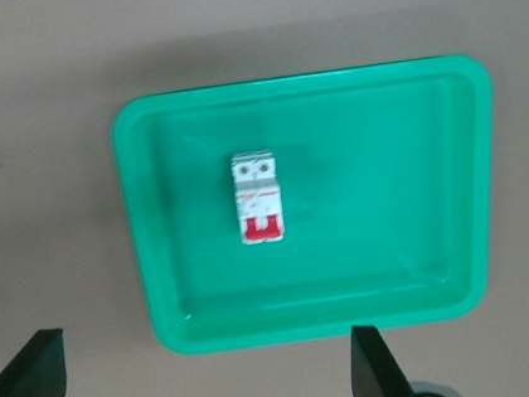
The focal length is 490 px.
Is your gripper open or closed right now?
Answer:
My gripper is open, with a wide gap between its fingers.
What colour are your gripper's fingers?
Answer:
Black or very dark grey
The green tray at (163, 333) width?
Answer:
Around 33.4 cm.
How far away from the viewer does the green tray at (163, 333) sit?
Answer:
Around 48.0 cm.
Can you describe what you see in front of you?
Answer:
I see a shallow rectangular tray with rounded corners resting on a plain greyish surface. Inside it is a single small white device with a red part at one end, which looks like a circuit breaker. The dark tips of my gripper show at the bottom of the view.
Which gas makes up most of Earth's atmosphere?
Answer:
Nitrogen
